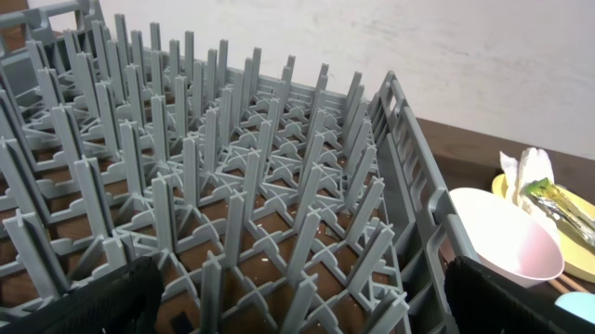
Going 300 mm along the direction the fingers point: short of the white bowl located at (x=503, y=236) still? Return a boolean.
false
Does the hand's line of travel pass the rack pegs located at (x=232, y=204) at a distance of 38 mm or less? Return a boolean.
false
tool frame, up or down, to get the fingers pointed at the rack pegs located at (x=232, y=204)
down
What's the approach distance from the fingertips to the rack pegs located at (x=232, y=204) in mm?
99
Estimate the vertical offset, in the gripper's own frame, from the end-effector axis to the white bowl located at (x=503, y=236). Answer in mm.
147 down
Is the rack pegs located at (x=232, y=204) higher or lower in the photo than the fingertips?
higher
